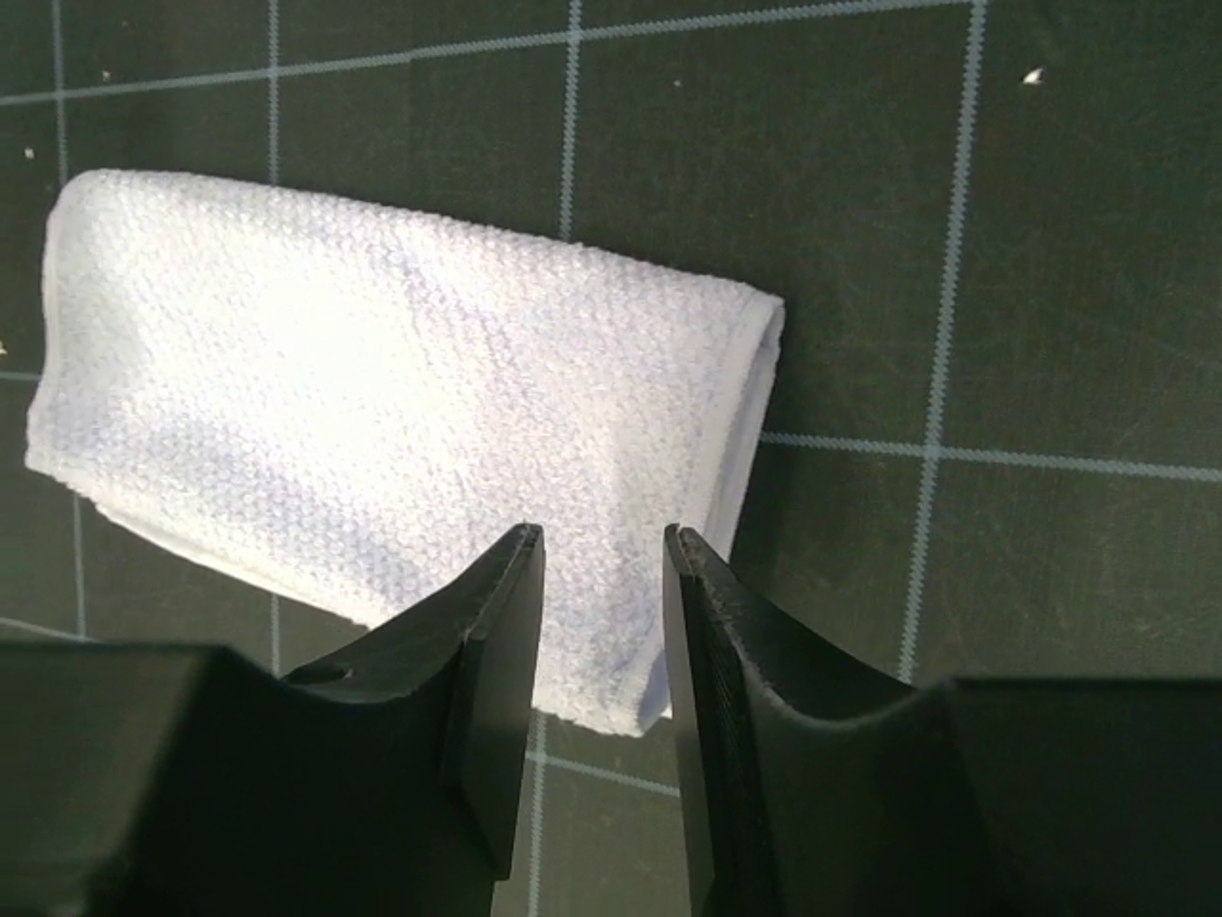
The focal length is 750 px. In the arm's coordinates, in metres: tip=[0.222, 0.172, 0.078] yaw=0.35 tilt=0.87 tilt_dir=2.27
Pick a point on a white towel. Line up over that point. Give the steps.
White towel: pixel (319, 392)
Spot straight below the gripper: (667, 517)
Offset right in the image: about -0.113 m
Offset up in the image: about 0.033 m
Image right, in the arm's axes = (cos(yaw), sin(yaw)) = (cos(0.35), sin(0.35)) = (0.939, 0.343)
Image up, in the arm's axes = (-sin(yaw), cos(yaw)) = (-0.343, 0.939)
Move = offset right * image right + offset up * image up = -0.113 * (0.939, 0.343) + 0.033 * (-0.343, 0.939) = (-0.117, -0.008) m
New position = tip + move = (0.222, 0.172) + (-0.117, -0.008) = (0.105, 0.164) m
Distance to move = sqrt((-0.117)^2 + (-0.008)^2) = 0.117 m
Lined up before moving (within 0.02 m)? 0.117 >= 0.02, so no
